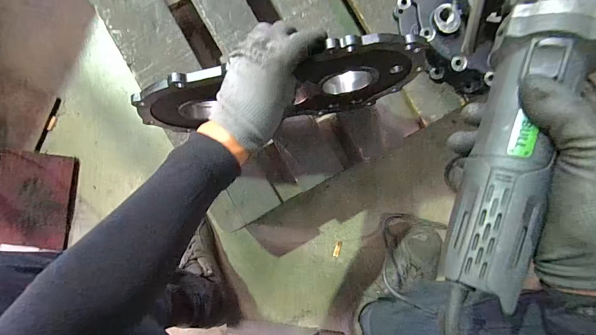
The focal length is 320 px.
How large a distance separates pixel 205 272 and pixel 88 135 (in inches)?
17.09

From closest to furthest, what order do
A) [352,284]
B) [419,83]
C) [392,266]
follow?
[419,83]
[392,266]
[352,284]

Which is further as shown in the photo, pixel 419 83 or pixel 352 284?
pixel 352 284

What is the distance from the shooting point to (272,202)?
0.606m

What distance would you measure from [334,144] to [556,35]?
40.1 centimetres

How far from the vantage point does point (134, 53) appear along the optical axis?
61.4cm

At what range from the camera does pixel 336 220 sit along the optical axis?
72.4 cm

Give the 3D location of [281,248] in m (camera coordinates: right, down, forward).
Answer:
(-0.037, 0.183, 0.721)

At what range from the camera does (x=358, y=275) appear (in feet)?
2.353

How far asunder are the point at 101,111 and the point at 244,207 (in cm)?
44.1

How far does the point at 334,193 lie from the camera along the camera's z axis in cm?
72.3

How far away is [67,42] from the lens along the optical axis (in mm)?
791

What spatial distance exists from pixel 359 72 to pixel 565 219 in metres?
0.330

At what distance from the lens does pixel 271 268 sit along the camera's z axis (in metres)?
0.722

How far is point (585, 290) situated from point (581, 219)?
55 mm

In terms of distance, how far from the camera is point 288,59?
32.6 cm

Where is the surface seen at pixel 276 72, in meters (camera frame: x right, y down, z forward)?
(-0.021, -0.091, 0.316)

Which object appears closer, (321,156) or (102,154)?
(321,156)

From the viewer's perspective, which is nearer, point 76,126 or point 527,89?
point 527,89

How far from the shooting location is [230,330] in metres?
0.720

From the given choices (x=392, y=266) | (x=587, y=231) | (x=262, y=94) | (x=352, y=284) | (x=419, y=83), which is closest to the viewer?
(x=587, y=231)

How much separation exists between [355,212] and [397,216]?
9.1cm

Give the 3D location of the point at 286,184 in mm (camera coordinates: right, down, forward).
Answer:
(-22, 34, 610)
